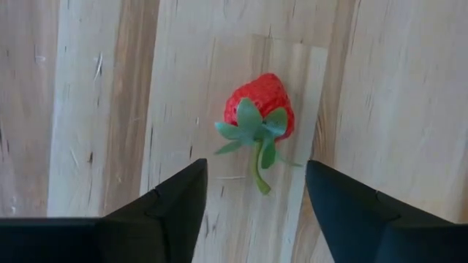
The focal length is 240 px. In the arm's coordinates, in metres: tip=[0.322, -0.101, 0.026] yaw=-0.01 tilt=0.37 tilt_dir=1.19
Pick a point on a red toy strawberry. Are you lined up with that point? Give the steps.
Red toy strawberry: pixel (257, 124)
Spot straight below the gripper: (250, 169)
Error right in the picture: about -0.003 m
Error up in the picture: about 0.023 m
Picture right, in the arm's axes = (cos(yaw), sin(yaw)) = (cos(-0.01), sin(-0.01)) = (1.000, -0.010)
Picture up, in the arm's axes = (-sin(yaw), cos(yaw)) = (0.010, 1.000)
Move = error right * picture right + error up * picture up = -0.003 * (1.000, -0.010) + 0.023 * (0.010, 1.000) = (-0.003, 0.023) m
New position = tip + move = (0.322, -0.101) + (-0.003, 0.023) = (0.319, -0.078) m
Length of the move = sqrt((-0.003)^2 + 0.023^2) = 0.023 m
Lined up (within 0.02 m)? 0.023 >= 0.02, so no
